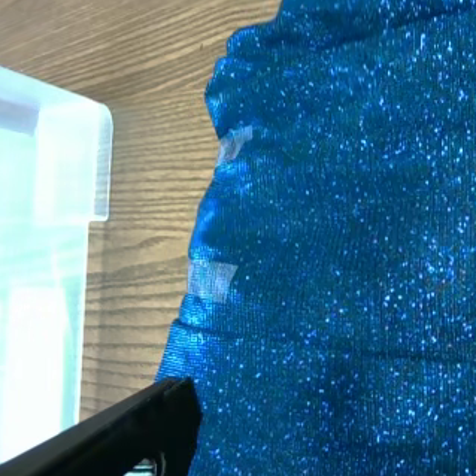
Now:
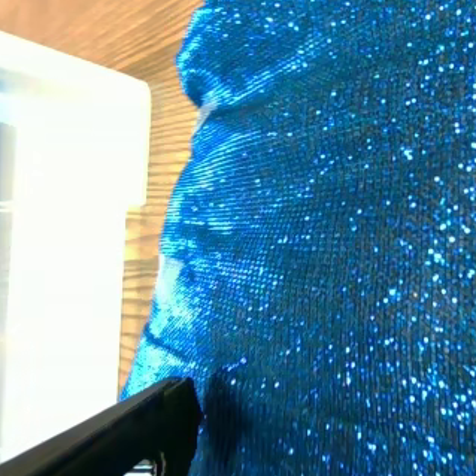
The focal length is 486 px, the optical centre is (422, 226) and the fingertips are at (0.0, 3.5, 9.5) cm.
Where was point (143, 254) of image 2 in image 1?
[108, 267]
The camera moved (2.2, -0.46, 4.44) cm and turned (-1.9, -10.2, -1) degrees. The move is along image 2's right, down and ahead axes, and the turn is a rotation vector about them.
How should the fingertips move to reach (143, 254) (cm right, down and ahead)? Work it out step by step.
Match in image 1: (108, 267)
Lens distortion: small
Without the rotation = (108, 267) rotated by (1.9, 10.2, 1) degrees = (219, 244)
Disparity in x = 219 - 143 = 76 px
Pixels from centre = 219 - 422 = -203 px
Depth = (focal length * move right - pixels from centre * move ahead) / disparity = (486 * 2.2 - (-203) * 4.44) / 76 = (1069.2 - (-901.32)) / 76 = 1970.52 / 76 = 25.9 cm
Right of the camera = (x - centre x) * depth / focal length = (143 - 422) * 25.9 / 486 = -14.9 cm
Down from the camera = (y - centre y) * depth / focal length = (254 - 226) * 25.9 / 486 = 1.5 cm
From the fingertips = (right, down, depth) - fingertips = (-14.9, 1.5, 25.9) - (0.0, 3.5, 9.5) = (-14.9, -2.0, 16.4) cm
Between the fingers? no
